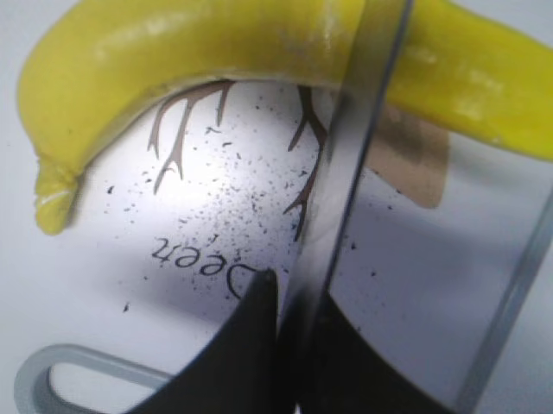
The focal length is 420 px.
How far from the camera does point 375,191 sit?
15.6cm

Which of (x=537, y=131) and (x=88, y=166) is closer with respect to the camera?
(x=537, y=131)

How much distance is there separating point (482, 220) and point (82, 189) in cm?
14.7

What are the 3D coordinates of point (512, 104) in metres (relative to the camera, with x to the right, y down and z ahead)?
(0.066, -0.025, 0.122)

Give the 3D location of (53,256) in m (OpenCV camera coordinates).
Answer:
(-0.083, 0.023, 0.158)

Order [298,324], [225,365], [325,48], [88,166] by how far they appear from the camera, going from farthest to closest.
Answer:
[88,166] → [325,48] → [298,324] → [225,365]

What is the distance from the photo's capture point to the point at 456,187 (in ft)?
0.52

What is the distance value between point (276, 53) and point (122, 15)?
0.04m

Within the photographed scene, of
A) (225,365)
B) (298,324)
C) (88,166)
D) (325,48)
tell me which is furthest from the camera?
(88,166)

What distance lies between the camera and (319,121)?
0.494 feet

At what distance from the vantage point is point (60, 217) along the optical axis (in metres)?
0.15

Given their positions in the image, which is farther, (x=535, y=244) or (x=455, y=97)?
(x=535, y=244)

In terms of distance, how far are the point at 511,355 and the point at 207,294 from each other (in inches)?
4.96

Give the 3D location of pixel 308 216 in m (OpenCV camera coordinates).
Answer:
(0.011, 0.009, 0.156)

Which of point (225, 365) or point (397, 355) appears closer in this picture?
point (225, 365)

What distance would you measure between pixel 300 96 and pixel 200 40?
0.04 metres

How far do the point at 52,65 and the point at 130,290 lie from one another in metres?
0.08

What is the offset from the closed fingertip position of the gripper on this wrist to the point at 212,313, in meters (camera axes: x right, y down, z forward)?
(-0.028, 0.014, 0.043)

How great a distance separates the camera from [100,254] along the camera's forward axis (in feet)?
0.52

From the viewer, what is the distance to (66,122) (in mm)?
125

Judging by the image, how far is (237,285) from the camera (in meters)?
0.16

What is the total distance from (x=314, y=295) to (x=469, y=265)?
3.47 inches

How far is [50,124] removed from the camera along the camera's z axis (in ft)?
0.41

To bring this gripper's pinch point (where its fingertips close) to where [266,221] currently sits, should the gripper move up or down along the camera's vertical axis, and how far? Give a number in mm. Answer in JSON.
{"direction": "up", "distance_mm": 22}

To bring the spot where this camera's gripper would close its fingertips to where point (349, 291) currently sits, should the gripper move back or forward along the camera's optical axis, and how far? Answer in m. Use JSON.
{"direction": "forward", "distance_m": 0.043}

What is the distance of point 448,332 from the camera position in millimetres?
167

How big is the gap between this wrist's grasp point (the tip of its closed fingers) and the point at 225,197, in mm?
51
